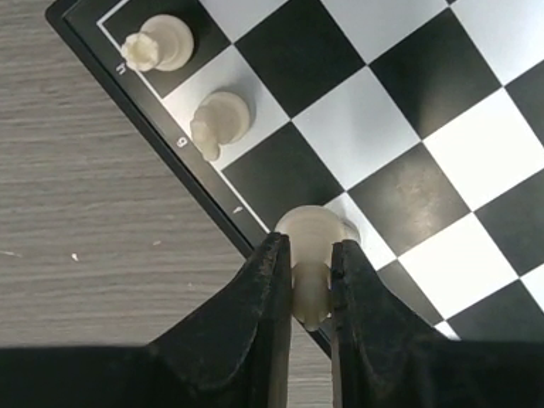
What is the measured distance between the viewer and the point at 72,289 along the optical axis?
26.7 cm

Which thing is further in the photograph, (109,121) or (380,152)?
(109,121)

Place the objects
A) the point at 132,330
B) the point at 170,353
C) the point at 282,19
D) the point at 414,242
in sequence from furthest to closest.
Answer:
the point at 132,330 > the point at 414,242 > the point at 282,19 > the point at 170,353

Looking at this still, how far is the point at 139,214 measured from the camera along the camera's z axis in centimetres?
24.9

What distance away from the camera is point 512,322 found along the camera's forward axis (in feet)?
0.73

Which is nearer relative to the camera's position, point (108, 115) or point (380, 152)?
point (380, 152)

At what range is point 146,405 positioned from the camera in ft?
0.14

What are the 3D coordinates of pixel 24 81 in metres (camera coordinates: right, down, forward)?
(-0.092, -0.046, 0.235)

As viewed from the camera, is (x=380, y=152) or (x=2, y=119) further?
(x=2, y=119)

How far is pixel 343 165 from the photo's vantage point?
21.0 cm

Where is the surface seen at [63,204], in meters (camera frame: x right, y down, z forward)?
(-0.083, 0.000, 0.252)

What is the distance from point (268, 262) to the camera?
0.397ft

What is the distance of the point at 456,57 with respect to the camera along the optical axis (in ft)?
0.63

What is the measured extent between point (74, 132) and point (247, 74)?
7.8cm

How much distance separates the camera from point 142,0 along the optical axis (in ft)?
0.66

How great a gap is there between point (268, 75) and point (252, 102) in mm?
11

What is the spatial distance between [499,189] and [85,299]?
17.5cm

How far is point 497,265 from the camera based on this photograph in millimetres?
215

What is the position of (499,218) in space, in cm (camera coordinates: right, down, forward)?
(7.9, 0.5, 20.9)

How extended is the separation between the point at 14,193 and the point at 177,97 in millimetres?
89

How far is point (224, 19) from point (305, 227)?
0.266ft

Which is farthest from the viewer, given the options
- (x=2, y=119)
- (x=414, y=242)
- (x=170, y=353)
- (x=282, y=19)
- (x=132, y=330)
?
(x=132, y=330)

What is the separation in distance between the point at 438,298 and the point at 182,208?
104 mm
